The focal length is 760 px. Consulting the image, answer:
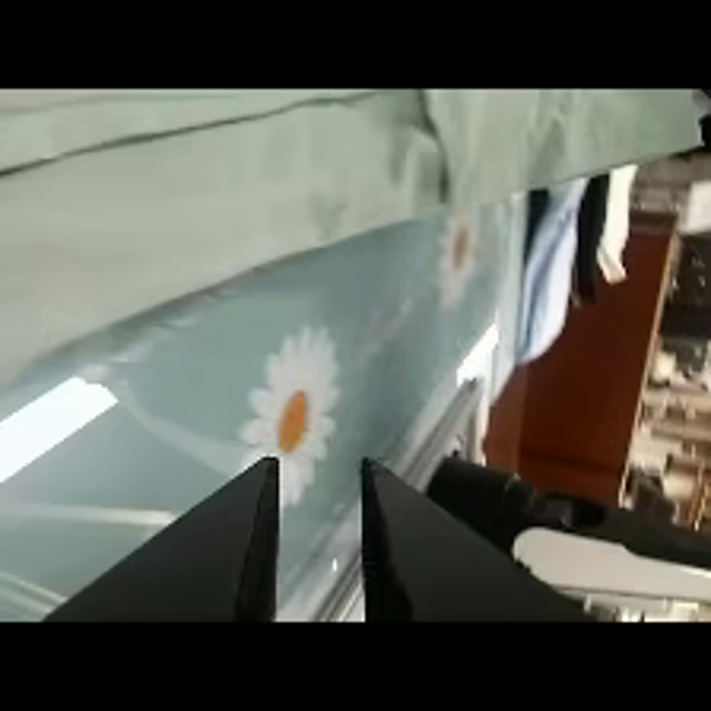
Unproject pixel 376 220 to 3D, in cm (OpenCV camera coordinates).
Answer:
(3.0, -9.8, 50.8)

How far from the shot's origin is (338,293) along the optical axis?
0.481 metres

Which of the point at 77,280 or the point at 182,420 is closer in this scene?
the point at 77,280

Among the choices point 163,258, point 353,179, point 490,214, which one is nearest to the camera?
point 163,258

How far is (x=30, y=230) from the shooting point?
0.249m

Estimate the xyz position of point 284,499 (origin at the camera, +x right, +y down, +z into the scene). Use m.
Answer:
(-0.029, 0.081, 0.466)

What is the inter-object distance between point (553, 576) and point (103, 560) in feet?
1.354

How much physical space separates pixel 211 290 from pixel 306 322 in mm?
104

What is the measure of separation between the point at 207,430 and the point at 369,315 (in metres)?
0.198

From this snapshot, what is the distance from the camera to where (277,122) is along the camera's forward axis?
1.228ft

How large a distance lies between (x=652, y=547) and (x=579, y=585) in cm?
6.5

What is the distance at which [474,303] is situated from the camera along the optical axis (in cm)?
79.5

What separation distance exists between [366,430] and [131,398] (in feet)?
0.932

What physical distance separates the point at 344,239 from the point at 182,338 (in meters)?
0.167

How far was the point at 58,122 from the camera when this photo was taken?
25.1 cm

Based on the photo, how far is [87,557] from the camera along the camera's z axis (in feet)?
1.007

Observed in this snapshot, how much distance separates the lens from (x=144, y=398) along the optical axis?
0.322 m

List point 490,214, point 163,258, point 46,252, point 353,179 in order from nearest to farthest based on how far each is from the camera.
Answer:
1. point 46,252
2. point 163,258
3. point 353,179
4. point 490,214

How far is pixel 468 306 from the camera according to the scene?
77.3 centimetres

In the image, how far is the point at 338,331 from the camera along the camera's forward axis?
49.2 centimetres

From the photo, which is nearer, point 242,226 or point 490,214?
point 242,226

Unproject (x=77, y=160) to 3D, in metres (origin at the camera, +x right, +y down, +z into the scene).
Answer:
(-0.087, -0.071, 0.262)

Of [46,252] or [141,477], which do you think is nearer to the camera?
[46,252]
